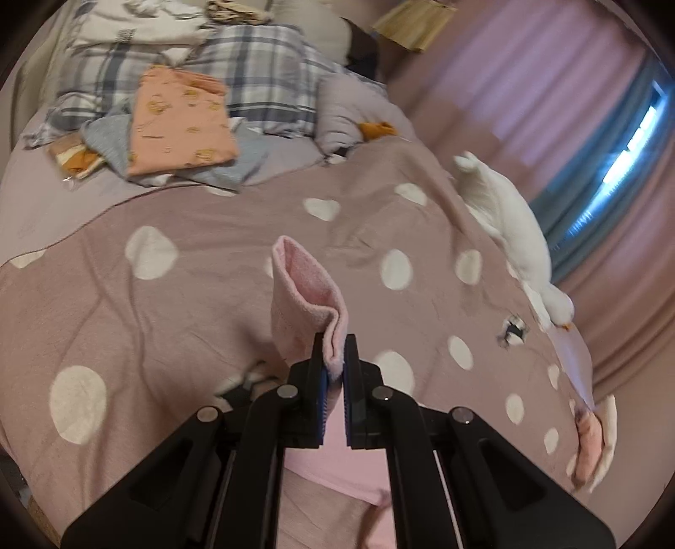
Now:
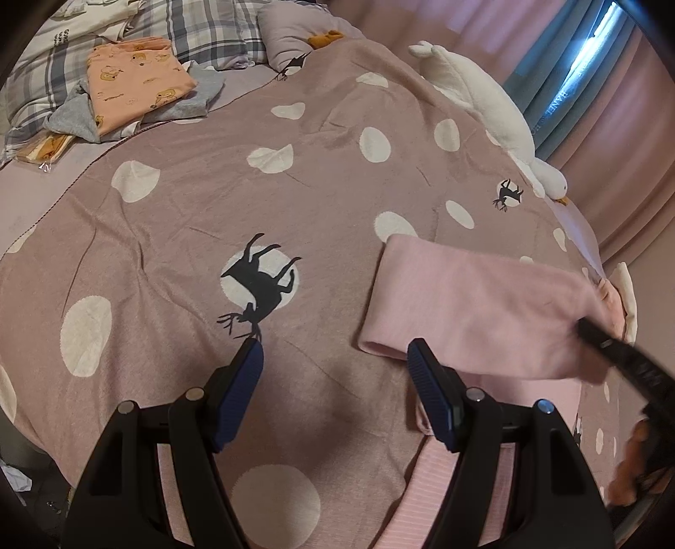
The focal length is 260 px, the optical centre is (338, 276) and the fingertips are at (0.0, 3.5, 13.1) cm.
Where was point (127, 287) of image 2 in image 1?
[123, 376]
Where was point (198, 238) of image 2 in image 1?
[200, 349]
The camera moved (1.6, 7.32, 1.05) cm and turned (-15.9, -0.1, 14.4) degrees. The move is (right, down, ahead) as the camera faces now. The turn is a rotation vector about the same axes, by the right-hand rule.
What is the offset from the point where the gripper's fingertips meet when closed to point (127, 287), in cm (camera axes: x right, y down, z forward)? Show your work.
Match in image 1: (123, 376)
Lens distortion: too large to triangulate
Estimated depth ≈ 16.2 cm
Right of the camera ≈ -17.5 cm
Down from the camera ≈ 0.9 cm
Offset = (right, down, depth) - fingertips = (-17.5, 0.9, 16.2) - (0.0, 3.5, 13.1) = (-17.5, -2.6, 3.1) cm
Between the fingers? no
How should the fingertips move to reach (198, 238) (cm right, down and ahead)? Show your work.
Match in image 1: (200, 349)
Lens distortion: too large to triangulate
Estimated depth ≈ 21.5 cm
Right of the camera ≈ -13.1 cm
Down from the camera ≈ -3.5 cm
Offset = (right, down, depth) - fingertips = (-13.1, -3.5, 21.5) - (0.0, 3.5, 13.1) = (-13.1, -7.0, 8.4) cm
Between the fingers? no
